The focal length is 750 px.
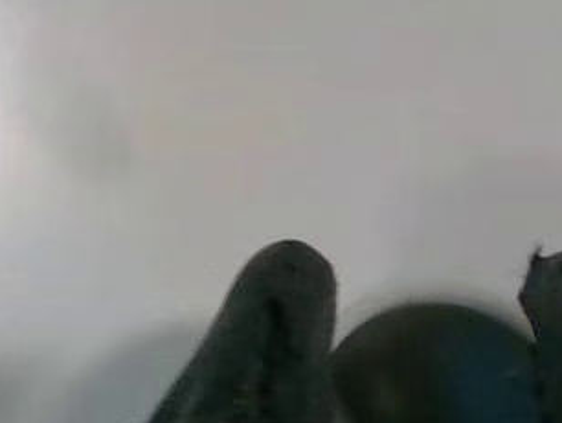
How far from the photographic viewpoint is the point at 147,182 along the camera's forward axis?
0.23 metres

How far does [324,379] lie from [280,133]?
7.09 inches

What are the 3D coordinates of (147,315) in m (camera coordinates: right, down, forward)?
(-0.036, 0.029, 0.213)

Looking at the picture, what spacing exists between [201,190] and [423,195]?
7.4 centimetres

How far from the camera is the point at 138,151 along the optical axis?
23.5 cm

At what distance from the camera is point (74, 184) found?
22.5cm

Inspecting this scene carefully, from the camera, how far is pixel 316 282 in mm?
90

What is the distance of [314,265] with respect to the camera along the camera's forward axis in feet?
0.31

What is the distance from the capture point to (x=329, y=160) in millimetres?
249

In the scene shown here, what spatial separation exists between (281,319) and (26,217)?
157 millimetres

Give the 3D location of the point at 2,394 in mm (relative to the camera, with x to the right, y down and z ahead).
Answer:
(-69, 46, 198)

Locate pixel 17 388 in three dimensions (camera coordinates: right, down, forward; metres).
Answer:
(-0.066, 0.045, 0.199)

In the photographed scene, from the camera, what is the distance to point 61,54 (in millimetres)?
244

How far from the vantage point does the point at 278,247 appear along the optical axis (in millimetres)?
98

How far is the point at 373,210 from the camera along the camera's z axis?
24.3cm
